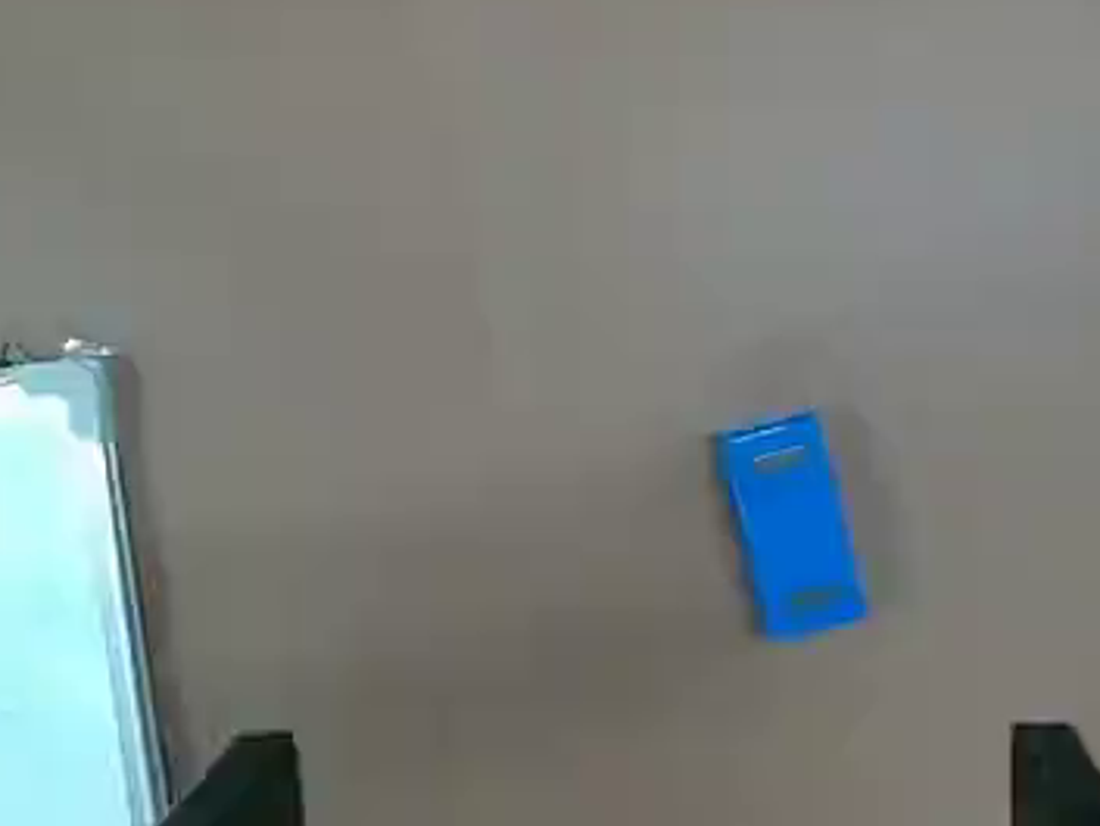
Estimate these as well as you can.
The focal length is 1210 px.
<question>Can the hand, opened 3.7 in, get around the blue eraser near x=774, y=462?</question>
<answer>Yes.</answer>
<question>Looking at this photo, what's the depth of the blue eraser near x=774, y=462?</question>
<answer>24.1 in.</answer>
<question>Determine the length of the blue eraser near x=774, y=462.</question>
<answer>4.3 in.</answer>
